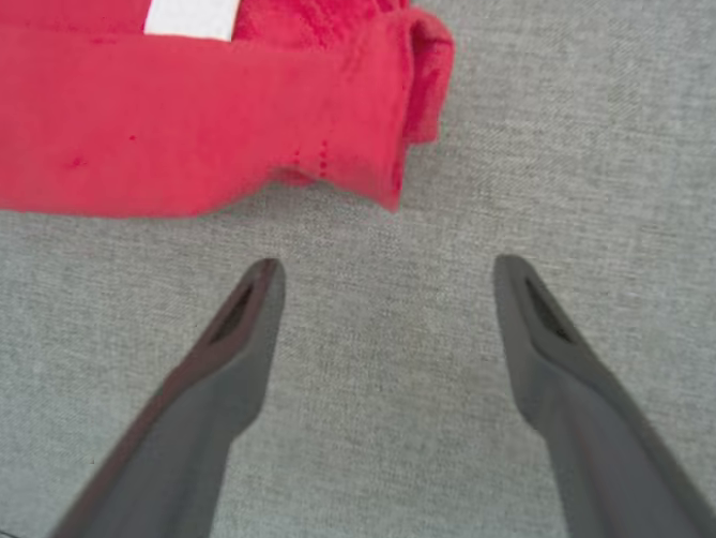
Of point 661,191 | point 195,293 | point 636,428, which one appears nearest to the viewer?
point 636,428

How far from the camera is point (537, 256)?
5.26 inches

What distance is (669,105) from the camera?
12.6 cm

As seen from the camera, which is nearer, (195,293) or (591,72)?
(591,72)

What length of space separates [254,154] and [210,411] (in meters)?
0.060

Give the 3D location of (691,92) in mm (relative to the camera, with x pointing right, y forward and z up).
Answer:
(83, 126, 43)

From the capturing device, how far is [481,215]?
135 millimetres

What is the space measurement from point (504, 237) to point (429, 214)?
0.020 m

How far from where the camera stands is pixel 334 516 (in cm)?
15.1

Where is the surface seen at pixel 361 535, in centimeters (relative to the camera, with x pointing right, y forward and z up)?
(0.1, 15.1, -7.3)

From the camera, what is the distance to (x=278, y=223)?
14.4cm

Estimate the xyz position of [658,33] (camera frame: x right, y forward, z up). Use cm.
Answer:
(7.5, 12.6, 5.9)

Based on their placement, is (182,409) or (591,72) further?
(591,72)

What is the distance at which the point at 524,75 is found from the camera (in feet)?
0.430

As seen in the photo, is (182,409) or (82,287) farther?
(82,287)

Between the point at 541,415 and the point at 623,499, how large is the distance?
2.2 centimetres

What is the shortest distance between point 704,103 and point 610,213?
0.116 ft

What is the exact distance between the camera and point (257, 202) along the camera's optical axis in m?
0.144

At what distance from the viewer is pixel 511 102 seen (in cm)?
13.2

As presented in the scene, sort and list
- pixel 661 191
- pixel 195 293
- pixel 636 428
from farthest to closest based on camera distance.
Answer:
pixel 195 293 > pixel 661 191 > pixel 636 428

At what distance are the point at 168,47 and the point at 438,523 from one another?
0.141m

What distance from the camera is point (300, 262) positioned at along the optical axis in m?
0.144

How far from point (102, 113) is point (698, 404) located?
0.543 feet
